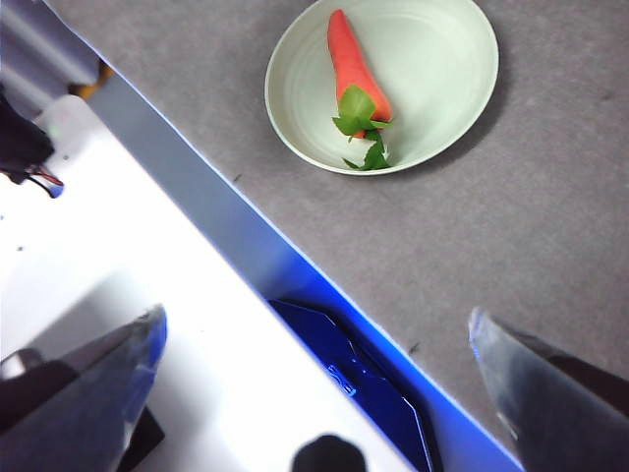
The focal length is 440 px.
the plate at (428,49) lateral offset from jaws:
Right: 10cm.
tool tip to the plate along axis:
32cm.
the carrot depth along approach from the jaw tips:
29cm.
